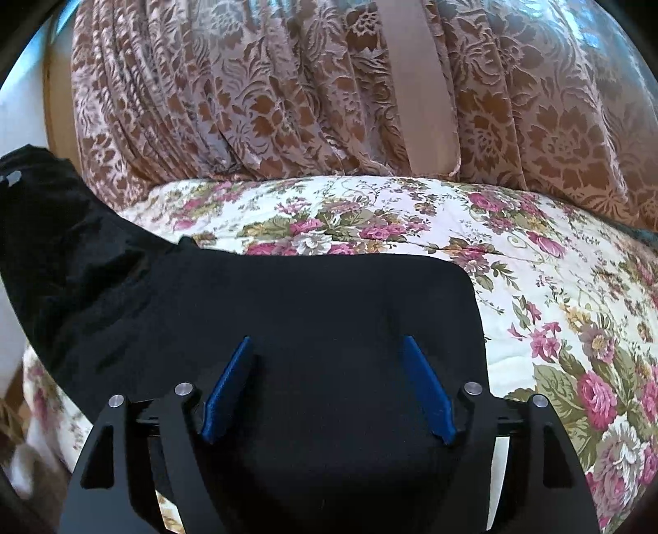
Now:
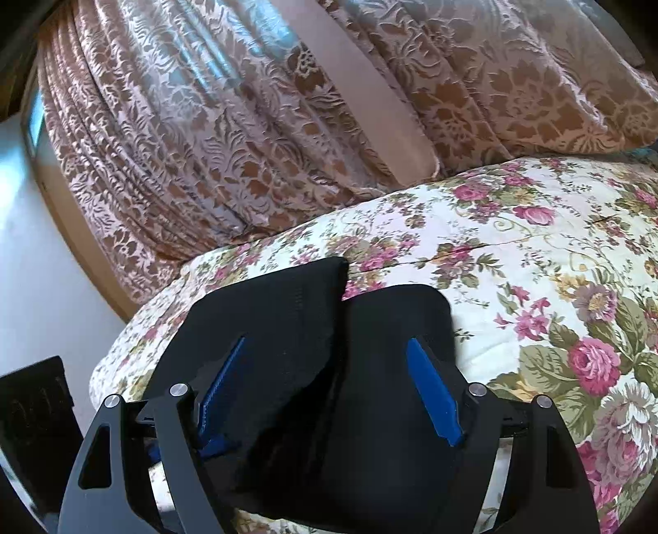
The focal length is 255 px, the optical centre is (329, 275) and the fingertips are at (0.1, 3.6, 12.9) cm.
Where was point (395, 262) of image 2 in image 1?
[403, 239]
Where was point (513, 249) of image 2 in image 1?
[526, 267]
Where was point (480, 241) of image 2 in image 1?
[495, 248]
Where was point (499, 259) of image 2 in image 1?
[513, 271]
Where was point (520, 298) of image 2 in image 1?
[533, 316]
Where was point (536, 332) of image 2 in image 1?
[548, 353]
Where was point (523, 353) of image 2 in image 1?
[537, 372]
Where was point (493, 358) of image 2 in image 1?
[509, 369]
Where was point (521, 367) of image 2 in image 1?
[538, 386]
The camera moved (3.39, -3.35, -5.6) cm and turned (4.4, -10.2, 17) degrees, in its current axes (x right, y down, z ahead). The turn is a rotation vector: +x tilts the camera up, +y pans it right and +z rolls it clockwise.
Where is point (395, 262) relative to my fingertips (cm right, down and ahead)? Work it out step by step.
Same point in image 1: (403, 239)
Lens distortion: small
With the camera's turn undone = (403, 239) rotated by (-4.4, 10.2, -17) degrees = (442, 229)
Parallax in x = 442 - 395 = 47 px
Pixels from centre = 442 - 329 = 113 px
Depth = (focal length × move right - pixels from centre × move ahead) / parallax = (255 × 3.39 - 113 × (-5.6)) / 47 = (864.45 - (-632.8)) / 47 = 1497.25 / 47 = 31.9 cm
Right of the camera ≈ 8.5 cm
Down from the camera ≈ -1.7 cm
Offset = (right, down, depth) - fingertips = (8.5, -1.7, 31.9) - (0.1, 3.6, 12.9) = (8.4, -5.3, 19.0) cm
Would the fingertips close on that exact spot? no
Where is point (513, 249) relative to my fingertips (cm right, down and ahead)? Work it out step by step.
Same point in image 1: (526, 267)
Lens distortion: too large to triangulate
Estimated depth ≈ 24.0 cm
Right of the camera ≈ 21.4 cm
Down from the camera ≈ -3.0 cm
Offset = (right, down, depth) - fingertips = (21.4, -3.0, 24.0) - (0.1, 3.6, 12.9) = (21.3, -6.6, 11.1) cm
Would the fingertips close on that exact spot? no
